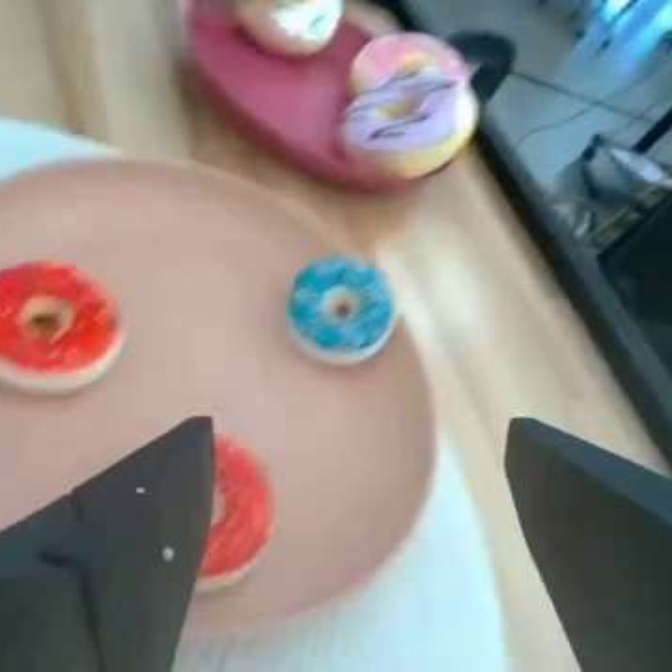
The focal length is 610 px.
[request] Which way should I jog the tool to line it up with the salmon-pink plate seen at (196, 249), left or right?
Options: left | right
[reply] left
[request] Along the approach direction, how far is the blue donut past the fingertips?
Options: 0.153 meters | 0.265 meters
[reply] 0.153 meters
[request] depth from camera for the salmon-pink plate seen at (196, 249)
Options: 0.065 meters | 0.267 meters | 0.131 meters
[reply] 0.267 meters
